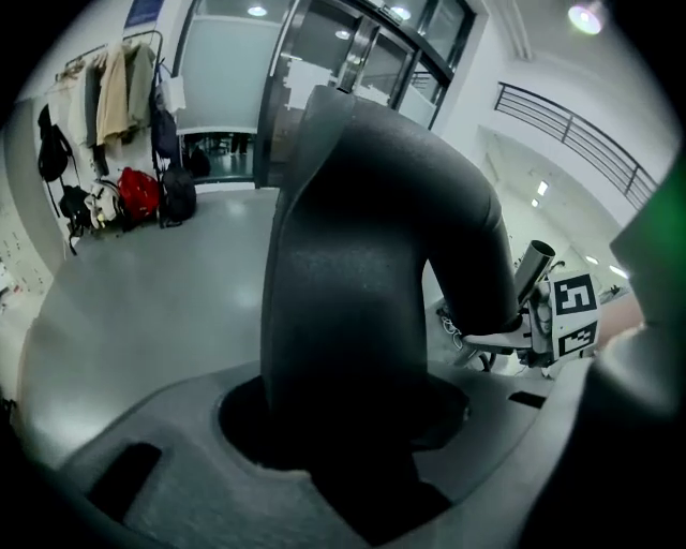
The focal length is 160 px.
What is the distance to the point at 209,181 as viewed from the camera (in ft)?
4.417

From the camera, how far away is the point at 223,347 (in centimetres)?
52.9

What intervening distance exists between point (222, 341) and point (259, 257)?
54.6cm

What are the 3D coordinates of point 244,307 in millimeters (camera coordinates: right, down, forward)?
(-456, 168, 688)

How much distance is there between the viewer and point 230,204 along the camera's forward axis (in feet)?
4.292

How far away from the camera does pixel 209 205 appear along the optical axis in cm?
120.8

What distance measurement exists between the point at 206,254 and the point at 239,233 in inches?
11.83

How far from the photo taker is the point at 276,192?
5.687ft

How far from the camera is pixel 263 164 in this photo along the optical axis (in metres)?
1.545

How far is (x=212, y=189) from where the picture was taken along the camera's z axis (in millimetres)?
1395

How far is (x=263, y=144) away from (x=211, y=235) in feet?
3.957

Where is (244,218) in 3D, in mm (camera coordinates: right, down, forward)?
(-810, -448, 1201)

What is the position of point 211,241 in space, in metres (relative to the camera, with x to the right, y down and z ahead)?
(-0.881, -0.202, 0.914)

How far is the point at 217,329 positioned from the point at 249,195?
1.507 m

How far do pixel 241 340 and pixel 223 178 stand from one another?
5.940 feet

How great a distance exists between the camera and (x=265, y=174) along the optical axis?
1.639 m

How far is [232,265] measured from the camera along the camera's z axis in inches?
32.86
